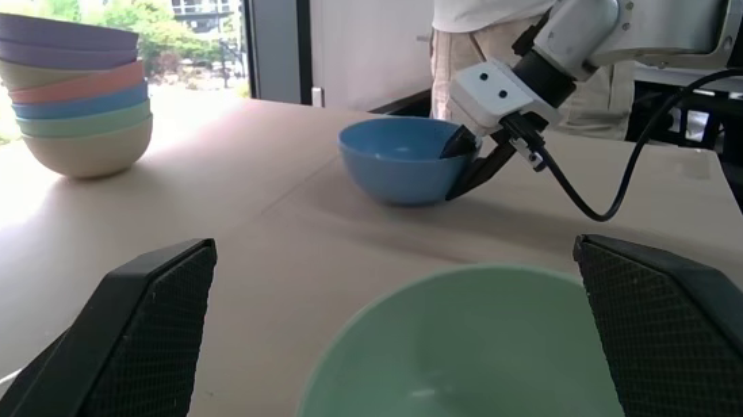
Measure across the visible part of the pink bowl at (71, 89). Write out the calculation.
Real size ≈ 11.5 cm
Opposite edges: (17, 102), (142, 72)
Size in pixels = √((142 − 17)² + (102 − 72)²) = 129 px
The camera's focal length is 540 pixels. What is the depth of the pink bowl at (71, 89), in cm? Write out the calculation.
Depth = focal length × real size / size in pixels = 540 × 11.5 / 129 = 48.1 cm
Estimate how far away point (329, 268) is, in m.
0.385
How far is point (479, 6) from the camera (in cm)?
93.4
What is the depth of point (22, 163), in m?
0.599
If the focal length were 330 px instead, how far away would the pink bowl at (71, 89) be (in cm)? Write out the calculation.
Depth = focal length × real size / size in pixels = 330 × 11.5 / 129 = 29.4 cm
